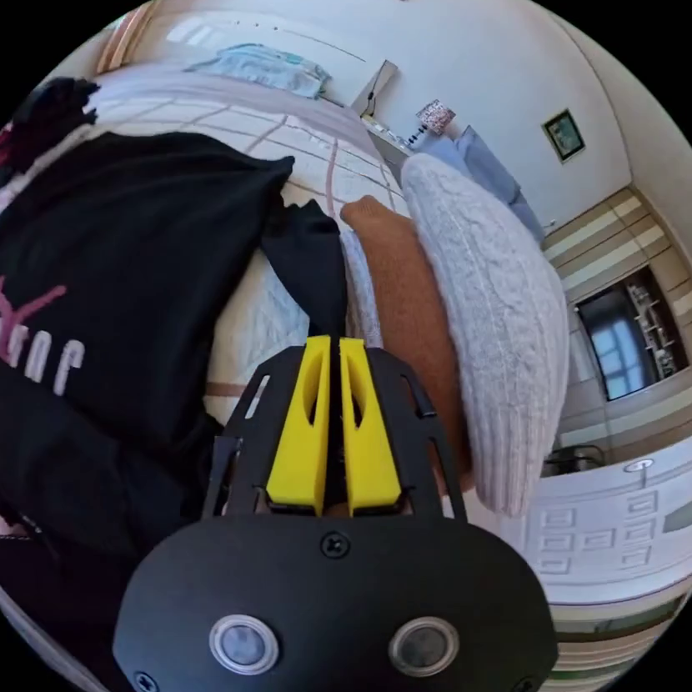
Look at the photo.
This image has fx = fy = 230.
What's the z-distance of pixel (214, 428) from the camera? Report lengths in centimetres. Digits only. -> 17.5
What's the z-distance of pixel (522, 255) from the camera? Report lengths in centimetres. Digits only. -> 13.4
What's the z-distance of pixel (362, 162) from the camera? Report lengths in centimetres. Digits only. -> 63.4
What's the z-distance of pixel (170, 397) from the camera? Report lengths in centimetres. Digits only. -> 16.3
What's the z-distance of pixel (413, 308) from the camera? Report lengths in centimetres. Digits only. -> 19.1
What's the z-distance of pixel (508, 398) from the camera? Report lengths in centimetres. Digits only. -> 11.8
